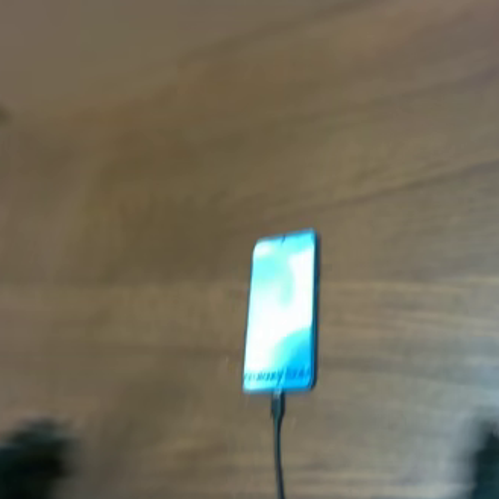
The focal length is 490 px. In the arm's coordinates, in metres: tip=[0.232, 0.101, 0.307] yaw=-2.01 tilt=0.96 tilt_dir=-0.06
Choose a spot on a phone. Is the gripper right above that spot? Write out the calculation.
Phone: pixel (282, 298)
Spot straight below the gripper: (481, 484)
Error right in the picture ≈ -0.157 m
Error up in the picture ≈ 0.172 m
Picture right, in the arm's axes = (cos(yaw), sin(yaw)) = (cos(-2.01), sin(-2.01)) = (-0.425, -0.905)
Picture up, in the arm's axes = (-sin(yaw), cos(yaw)) = (0.905, -0.425)
Move = error right × picture right + error up × picture up = -0.157 × (-0.425, -0.905) + 0.172 × (0.905, -0.425) = (0.222, 0.069) m
Target = tip + move = (0.232, 0.101) + (0.222, 0.069) = (0.454, 0.170) m
Distance to move = √(0.222² + 0.069²) = 0.232 m
Lined up (within 0.02 m)? 0.232 ≥ 0.02, so no
